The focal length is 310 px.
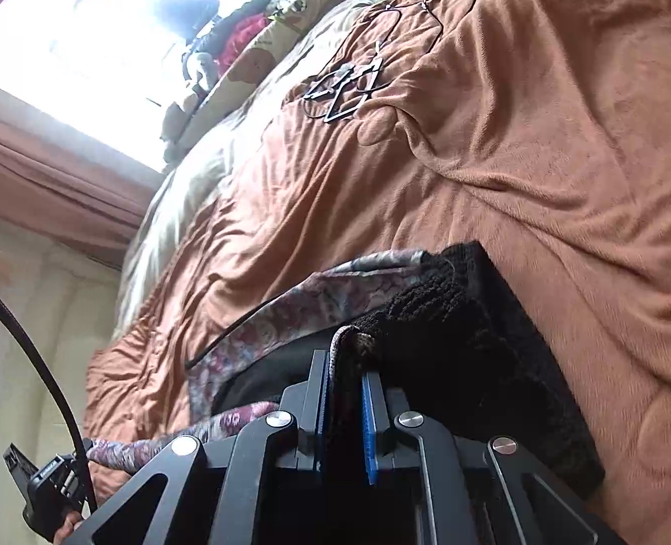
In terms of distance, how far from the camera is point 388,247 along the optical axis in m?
0.28

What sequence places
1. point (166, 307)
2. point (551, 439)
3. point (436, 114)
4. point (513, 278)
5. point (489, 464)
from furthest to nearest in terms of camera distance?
point (166, 307)
point (436, 114)
point (513, 278)
point (551, 439)
point (489, 464)

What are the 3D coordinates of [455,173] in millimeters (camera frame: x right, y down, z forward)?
(97, -81, 236)

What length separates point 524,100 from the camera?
0.685 feet

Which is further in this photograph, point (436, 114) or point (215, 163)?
point (215, 163)

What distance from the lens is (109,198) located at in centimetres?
114.4

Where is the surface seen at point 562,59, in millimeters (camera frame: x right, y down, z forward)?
(200, -196, 179)

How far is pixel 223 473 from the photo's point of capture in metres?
0.06

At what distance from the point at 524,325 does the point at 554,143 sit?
141mm

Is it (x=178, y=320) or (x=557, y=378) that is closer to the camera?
(x=557, y=378)

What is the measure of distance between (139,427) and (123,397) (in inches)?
6.73

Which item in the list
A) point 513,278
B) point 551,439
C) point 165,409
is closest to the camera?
point 551,439

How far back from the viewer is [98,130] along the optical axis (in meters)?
1.06

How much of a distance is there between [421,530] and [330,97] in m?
0.53

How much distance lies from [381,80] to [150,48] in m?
1.87

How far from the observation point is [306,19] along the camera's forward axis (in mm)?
1034

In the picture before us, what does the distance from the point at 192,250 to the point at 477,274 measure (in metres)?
0.68

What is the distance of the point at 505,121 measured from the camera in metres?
0.22

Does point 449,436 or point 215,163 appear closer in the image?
point 449,436

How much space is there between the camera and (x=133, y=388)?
677mm

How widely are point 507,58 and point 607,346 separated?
0.27 metres

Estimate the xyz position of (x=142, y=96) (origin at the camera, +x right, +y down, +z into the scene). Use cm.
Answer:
(-119.7, -110.0, 146.6)

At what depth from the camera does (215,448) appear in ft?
0.23
